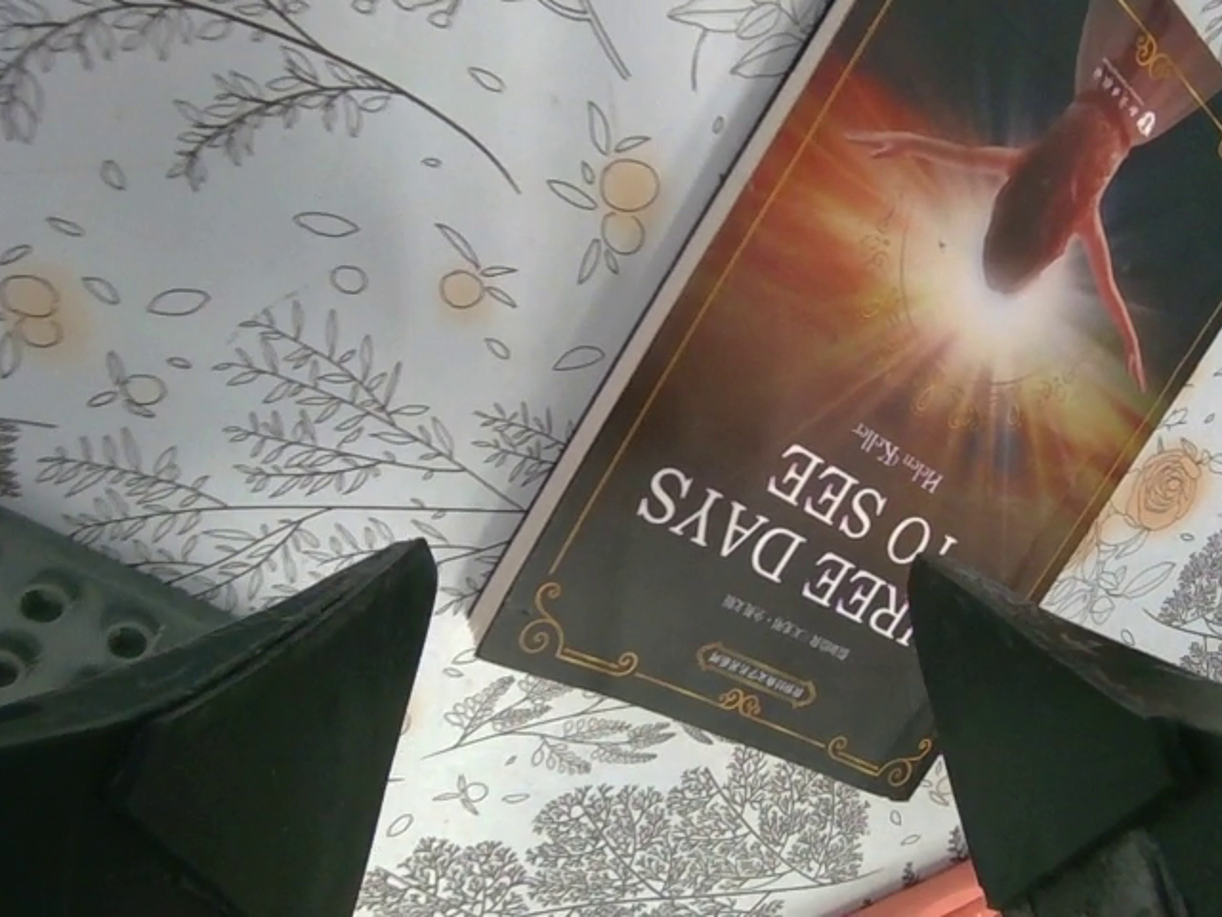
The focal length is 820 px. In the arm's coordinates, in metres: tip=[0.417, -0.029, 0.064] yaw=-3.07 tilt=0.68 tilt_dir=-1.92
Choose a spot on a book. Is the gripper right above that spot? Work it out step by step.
Book: at (1001, 211)
Where the gripper would land: (612, 508)
Gap right in the image ≈ 0.096 m
Gap up in the image ≈ 0.066 m
Image right, in the arm's axes = (cos(yaw), sin(yaw)) = (cos(-3.07), sin(-3.07)) = (-0.997, -0.072)
Image up, in the arm's axes = (-sin(yaw), cos(yaw)) = (0.072, -0.997)
Move = gap right × image right + gap up × image up = 0.096 × (-0.997, -0.072) + 0.066 × (0.072, -0.997) = (-0.091, -0.073) m
Target = tip + move = (0.417, -0.029) + (-0.091, -0.073) = (0.326, -0.102) m
Length of the move = √((-0.091)² + (-0.073)²) = 0.117 m
Lined up (within 0.02 m)? 0.117 ≥ 0.02, so no
